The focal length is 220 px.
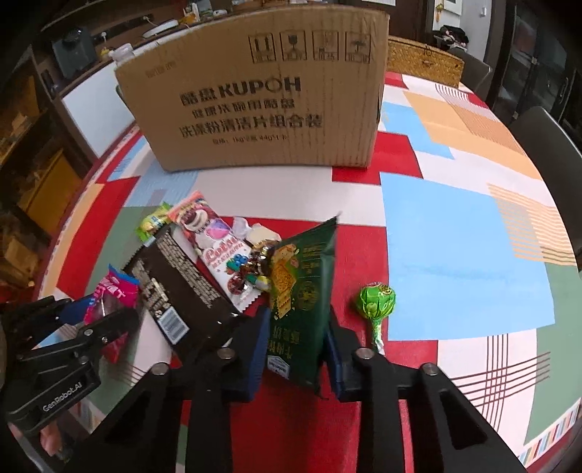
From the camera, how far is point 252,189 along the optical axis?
0.204m

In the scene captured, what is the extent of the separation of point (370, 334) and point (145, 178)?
31.0 cm

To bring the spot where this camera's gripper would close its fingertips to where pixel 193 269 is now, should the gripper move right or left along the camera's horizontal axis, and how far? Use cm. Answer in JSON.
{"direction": "left", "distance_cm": 7.6}

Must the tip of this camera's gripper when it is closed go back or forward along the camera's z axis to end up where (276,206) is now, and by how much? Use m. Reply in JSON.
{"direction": "forward", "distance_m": 0.062}

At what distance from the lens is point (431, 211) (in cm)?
17.7

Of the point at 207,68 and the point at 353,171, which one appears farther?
the point at 353,171

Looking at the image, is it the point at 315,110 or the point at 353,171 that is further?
the point at 353,171

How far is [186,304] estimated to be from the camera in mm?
140

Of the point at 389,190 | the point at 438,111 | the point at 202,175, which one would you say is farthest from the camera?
the point at 438,111

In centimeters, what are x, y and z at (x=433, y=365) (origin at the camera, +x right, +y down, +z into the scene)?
(5.2, 4.3, 6.4)

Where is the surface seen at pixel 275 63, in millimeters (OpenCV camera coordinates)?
(-13, -132, 117)

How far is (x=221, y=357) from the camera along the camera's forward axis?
0.070 m

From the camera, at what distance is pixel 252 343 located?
0.267ft

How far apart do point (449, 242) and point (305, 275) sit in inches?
5.58

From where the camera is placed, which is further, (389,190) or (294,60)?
(389,190)

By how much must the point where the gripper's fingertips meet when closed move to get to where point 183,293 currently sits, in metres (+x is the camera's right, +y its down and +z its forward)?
(-0.080, -0.006, 0.015)

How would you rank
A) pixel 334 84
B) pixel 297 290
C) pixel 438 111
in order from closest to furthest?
1. pixel 297 290
2. pixel 334 84
3. pixel 438 111

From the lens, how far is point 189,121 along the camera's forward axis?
0.166 metres

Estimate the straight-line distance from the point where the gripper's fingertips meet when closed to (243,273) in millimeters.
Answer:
48

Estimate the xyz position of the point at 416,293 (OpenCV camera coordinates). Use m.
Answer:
(0.089, 0.031, 0.144)

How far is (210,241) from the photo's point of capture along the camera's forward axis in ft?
0.550

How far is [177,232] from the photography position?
0.189 metres

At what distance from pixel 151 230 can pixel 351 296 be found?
0.182 meters

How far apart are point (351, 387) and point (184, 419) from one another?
127 millimetres

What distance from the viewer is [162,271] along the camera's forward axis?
15.4 centimetres

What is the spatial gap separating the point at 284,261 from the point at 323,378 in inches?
3.11

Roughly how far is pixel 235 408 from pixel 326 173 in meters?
0.211
